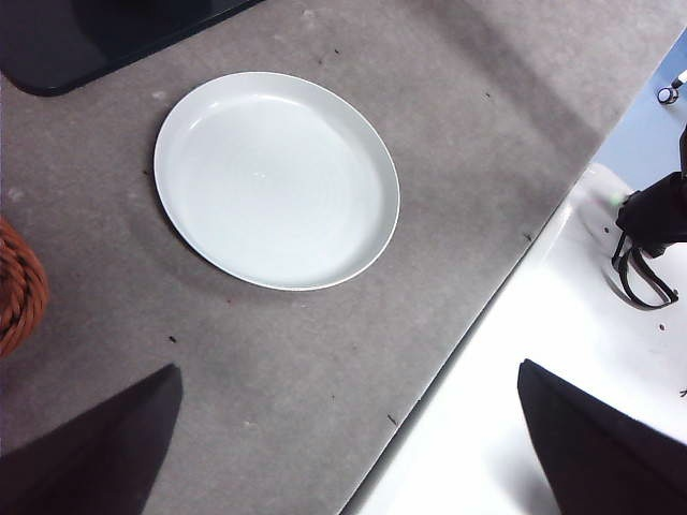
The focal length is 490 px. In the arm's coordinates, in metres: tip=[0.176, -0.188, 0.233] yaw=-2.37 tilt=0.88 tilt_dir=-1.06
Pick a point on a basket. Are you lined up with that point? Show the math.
Basket: at (23, 274)
Where the gripper would land, going straight down: (253, 459)
Offset right in the image ≈ -0.128 m
Offset up in the image ≈ 0.075 m
Image right, in the arm's axes = (cos(yaw), sin(yaw)) = (cos(-2.37), sin(-2.37)) = (-0.717, -0.697)
Image up, in the arm's axes = (-sin(yaw), cos(yaw)) = (0.697, -0.717)
Move = offset right × image right + offset up × image up = -0.128 × (-0.717, -0.697) + 0.075 × (0.697, -0.717) = (0.144, 0.035) m
Target = tip + move = (0.176, -0.188) + (0.144, 0.035) = (0.320, -0.153) m
Distance to move = √(0.144² + 0.035²) = 0.148 m
Lined up (within 0.02 m)? 0.148 ≥ 0.02, so no
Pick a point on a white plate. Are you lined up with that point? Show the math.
White plate: at (277, 181)
Where the gripper would land, going straight down: (253, 459)
Offset right in the image ≈ -0.001 m
Offset up in the image ≈ 0.200 m
Image right, in the arm's axes = (cos(yaw), sin(yaw)) = (cos(-2.37), sin(-2.37)) = (-0.717, -0.697)
Image up, in the arm's axes = (-sin(yaw), cos(yaw)) = (0.697, -0.717)
Move = offset right × image right + offset up × image up = -0.001 × (-0.717, -0.697) + 0.200 × (0.697, -0.717) = (0.140, -0.143) m
Target = tip + move = (0.176, -0.188) + (0.140, -0.143) = (0.316, -0.331) m
Distance to move = √(0.140² + (-0.143)²) = 0.200 m
Lined up (within 0.02 m)? 0.200 ≥ 0.02, so no
